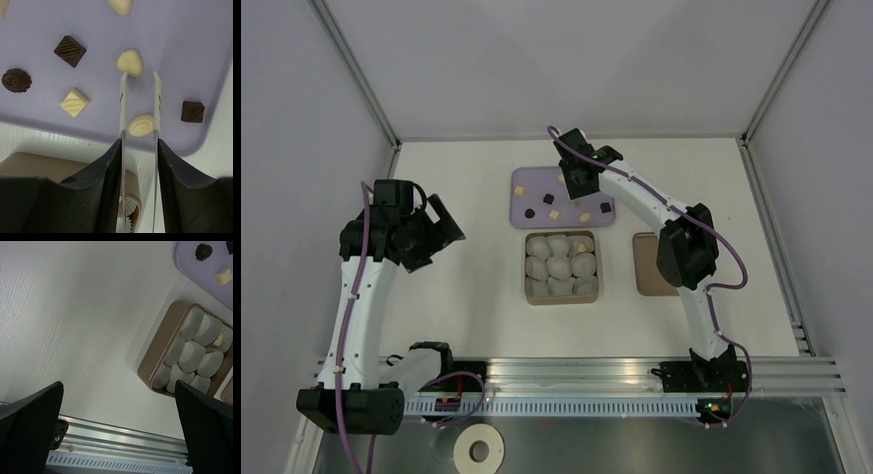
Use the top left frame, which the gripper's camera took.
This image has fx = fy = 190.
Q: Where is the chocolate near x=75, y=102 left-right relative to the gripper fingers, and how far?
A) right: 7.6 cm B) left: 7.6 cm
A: B
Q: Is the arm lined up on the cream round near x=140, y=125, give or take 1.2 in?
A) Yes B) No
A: B
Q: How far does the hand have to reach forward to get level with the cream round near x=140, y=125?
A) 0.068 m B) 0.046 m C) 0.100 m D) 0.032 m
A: A
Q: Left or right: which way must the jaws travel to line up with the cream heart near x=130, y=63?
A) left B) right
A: A
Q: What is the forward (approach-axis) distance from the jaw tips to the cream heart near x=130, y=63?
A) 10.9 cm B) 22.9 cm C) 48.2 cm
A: A
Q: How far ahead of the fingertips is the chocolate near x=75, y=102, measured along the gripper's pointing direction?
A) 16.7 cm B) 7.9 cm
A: B
